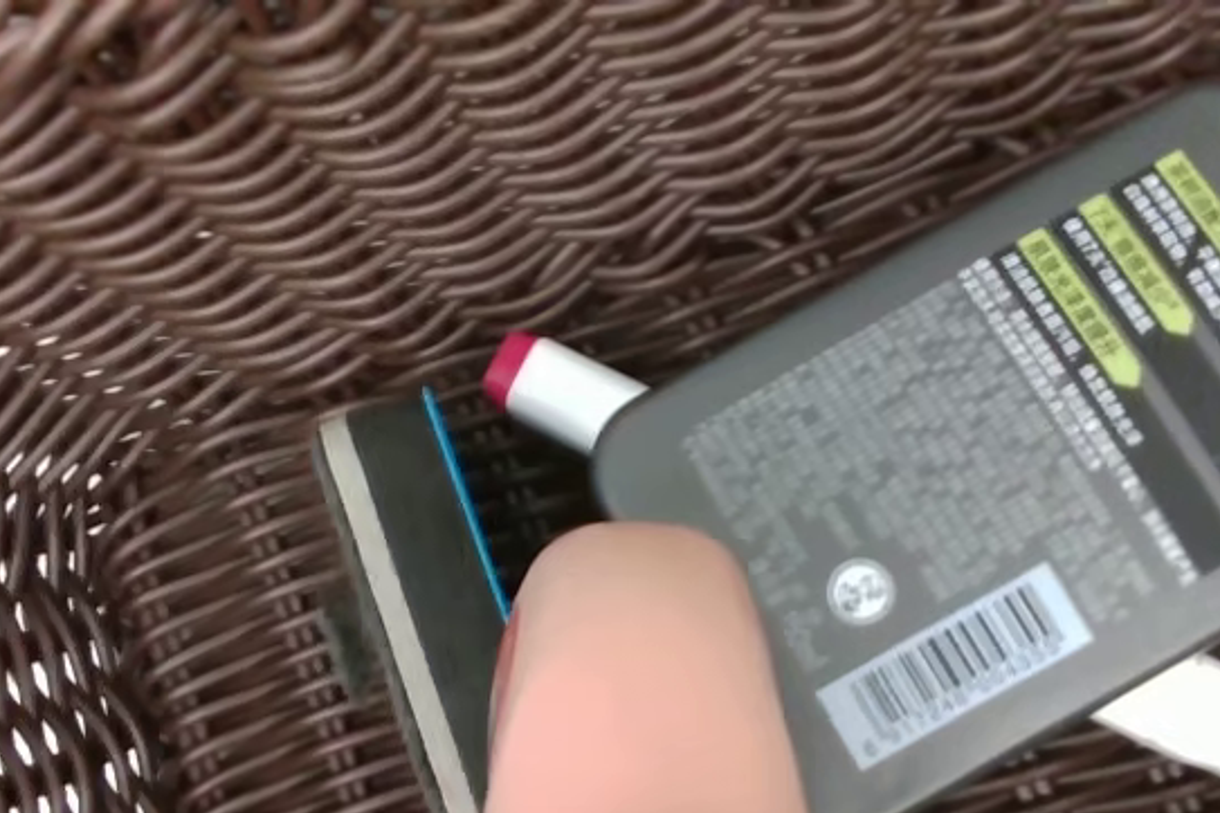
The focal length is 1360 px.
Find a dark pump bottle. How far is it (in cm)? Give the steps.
Location: (964, 483)
Edges: (914, 250), (1152, 675)
Span in the image = √((1152 - 914)² + (675 - 250)²) = 487 px
Real span ≈ 6.1 cm
Distance = focal length · real span / span in the image = 1360 · 6.1 / 487 = 17.0 cm
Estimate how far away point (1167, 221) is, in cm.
17.4
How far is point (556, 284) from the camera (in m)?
0.227
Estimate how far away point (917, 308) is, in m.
0.175
